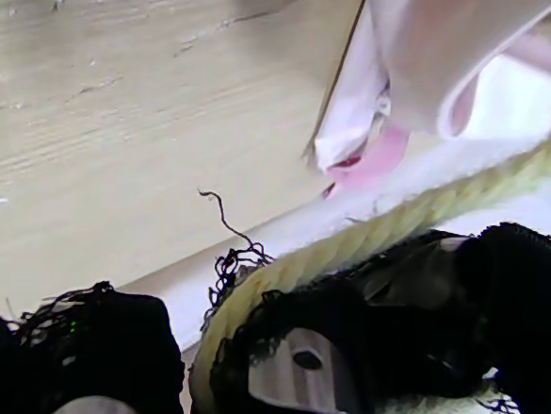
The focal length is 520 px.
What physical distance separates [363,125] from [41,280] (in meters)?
0.238

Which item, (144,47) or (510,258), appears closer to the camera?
(510,258)

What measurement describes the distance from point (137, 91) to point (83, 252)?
0.520ft

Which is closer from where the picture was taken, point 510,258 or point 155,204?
point 510,258

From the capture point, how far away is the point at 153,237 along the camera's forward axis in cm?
36.9

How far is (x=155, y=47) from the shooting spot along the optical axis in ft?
0.609

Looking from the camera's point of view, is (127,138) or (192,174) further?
(192,174)

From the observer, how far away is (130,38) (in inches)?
6.83

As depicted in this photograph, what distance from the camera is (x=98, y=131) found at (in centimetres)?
21.2

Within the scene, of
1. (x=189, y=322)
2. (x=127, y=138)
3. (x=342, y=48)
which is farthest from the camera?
(x=189, y=322)

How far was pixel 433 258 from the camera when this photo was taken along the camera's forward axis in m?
0.091

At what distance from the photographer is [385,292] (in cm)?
8.9

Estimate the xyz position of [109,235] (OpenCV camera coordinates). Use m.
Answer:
(-0.107, 0.018, 0.321)

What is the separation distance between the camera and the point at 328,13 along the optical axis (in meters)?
0.230

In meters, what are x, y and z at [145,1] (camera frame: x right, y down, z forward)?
(-0.042, -0.066, 0.163)

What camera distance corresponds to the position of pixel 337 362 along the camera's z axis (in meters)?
0.070

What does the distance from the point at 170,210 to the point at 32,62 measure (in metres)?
0.189

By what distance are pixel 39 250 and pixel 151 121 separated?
4.64 inches

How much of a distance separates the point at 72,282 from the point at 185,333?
12.3cm

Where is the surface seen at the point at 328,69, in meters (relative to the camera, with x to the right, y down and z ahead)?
(0.027, -0.072, 0.279)

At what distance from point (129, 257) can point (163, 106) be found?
193mm

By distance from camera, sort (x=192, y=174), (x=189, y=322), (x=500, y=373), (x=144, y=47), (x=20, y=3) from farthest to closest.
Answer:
(x=189, y=322)
(x=192, y=174)
(x=144, y=47)
(x=20, y=3)
(x=500, y=373)

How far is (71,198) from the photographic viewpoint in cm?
25.2
